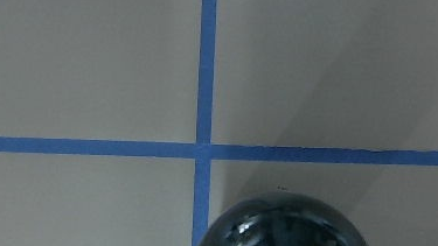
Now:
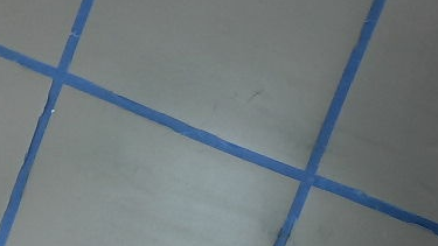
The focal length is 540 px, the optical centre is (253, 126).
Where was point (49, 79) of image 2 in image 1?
out of view
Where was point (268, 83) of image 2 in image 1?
out of view
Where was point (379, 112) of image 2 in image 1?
out of view
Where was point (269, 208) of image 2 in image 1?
out of view
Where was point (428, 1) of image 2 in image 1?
out of view
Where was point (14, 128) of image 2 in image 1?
out of view
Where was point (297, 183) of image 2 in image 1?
out of view
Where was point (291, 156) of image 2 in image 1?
out of view
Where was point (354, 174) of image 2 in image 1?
out of view
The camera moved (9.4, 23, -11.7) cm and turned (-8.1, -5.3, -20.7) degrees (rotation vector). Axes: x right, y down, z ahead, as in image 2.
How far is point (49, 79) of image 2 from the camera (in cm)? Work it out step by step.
Same point in image 1: out of view, so can't triangulate
Estimated depth ≈ 49.5 cm
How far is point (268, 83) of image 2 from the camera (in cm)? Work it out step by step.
Same point in image 1: out of view, so can't triangulate
Estimated depth ≈ 47.7 cm
